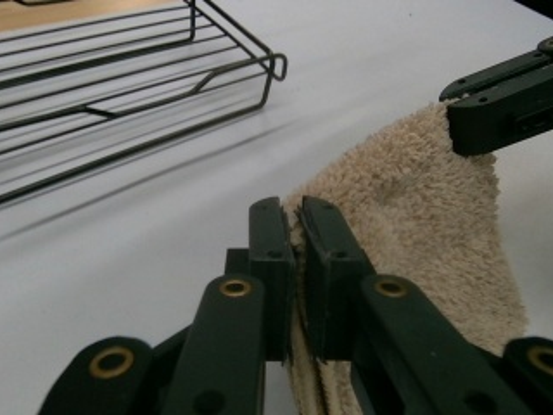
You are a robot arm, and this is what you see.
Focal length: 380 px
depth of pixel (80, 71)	28.4 centimetres
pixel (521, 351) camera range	5.8 centimetres
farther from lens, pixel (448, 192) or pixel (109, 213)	pixel (109, 213)
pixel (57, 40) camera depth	30.4 centimetres
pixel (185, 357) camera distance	5.3 centimetres
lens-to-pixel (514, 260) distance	24.1 centimetres
